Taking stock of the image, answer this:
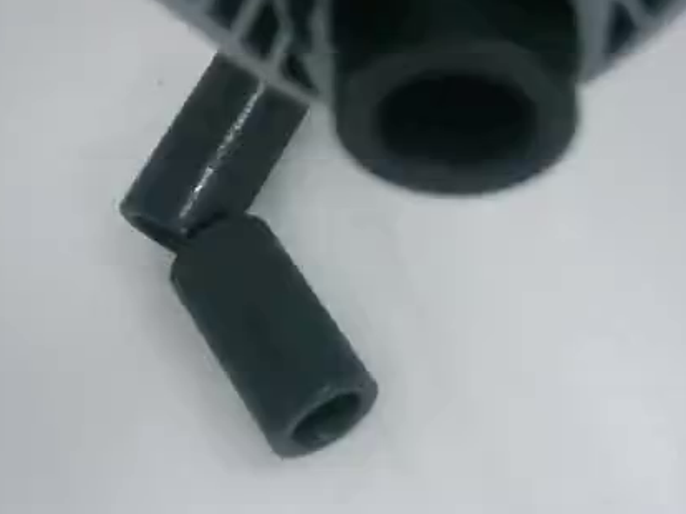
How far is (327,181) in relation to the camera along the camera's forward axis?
0.23 meters

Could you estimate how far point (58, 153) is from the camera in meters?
0.23

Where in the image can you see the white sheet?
[675, 446]

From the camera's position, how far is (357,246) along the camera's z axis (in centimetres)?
23.2

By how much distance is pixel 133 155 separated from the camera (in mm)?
226

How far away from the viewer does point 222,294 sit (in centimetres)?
19.8

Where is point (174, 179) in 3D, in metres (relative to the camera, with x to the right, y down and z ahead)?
(-0.043, -0.020, 0.196)

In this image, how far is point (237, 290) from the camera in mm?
198

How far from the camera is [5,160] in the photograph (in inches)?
9.01

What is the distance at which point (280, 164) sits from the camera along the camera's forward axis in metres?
0.22

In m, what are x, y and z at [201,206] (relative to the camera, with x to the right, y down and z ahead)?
(-0.037, -0.013, 0.199)
